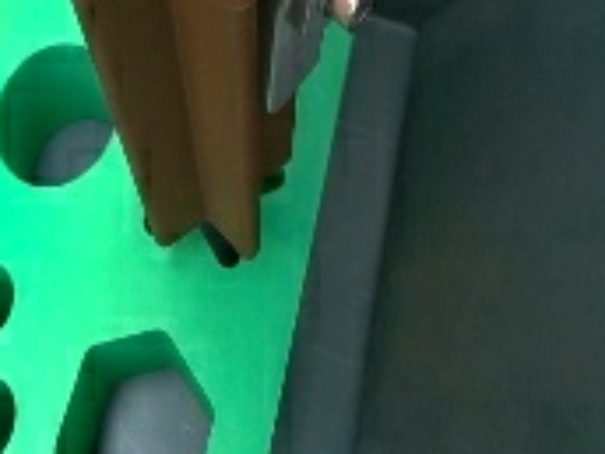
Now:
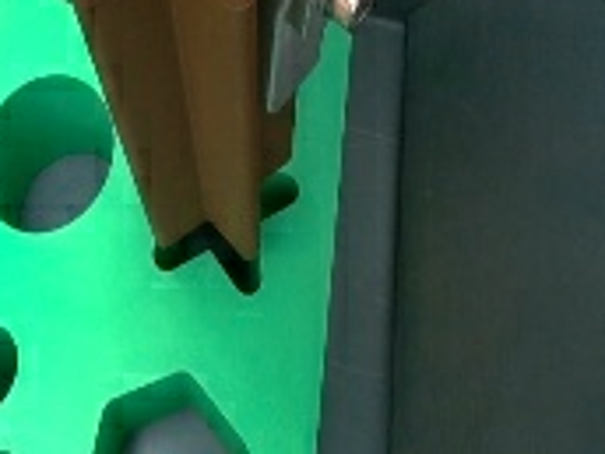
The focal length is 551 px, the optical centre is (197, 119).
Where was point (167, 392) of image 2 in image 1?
[147, 348]
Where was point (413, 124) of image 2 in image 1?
[413, 130]
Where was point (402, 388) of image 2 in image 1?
[375, 380]
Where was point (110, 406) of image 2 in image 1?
[92, 352]
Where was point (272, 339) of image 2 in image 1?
[246, 313]
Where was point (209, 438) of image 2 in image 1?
[188, 398]
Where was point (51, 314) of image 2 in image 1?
[46, 262]
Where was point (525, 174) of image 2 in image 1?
[511, 190]
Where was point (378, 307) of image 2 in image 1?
[361, 301]
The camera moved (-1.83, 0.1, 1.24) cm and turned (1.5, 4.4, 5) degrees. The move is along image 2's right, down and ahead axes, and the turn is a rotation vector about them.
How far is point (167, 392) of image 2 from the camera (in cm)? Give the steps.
Same point in image 1: (147, 348)
Lens distortion: small, but non-square pixels can throw off triangulation
Depth by eye ~ 19.4 cm
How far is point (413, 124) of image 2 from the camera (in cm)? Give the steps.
Same point in image 1: (413, 130)
Lens distortion: small
Corrected for the turn = (413, 130) rotated by (-1.5, -4.4, -5) degrees = (366, 127)
Parallax in x = 366 - 413 = -47 px
Pixels from centre = 366 - 197 = 169 px
Depth = (focal length * move right - pixels from centre * move ahead) / parallax = (551 * (-1.83) - 169 * 1.24) / (-47) = (-1008.33 - 209.56) / (-47) = -1217.89 / (-47) = 25.9 cm
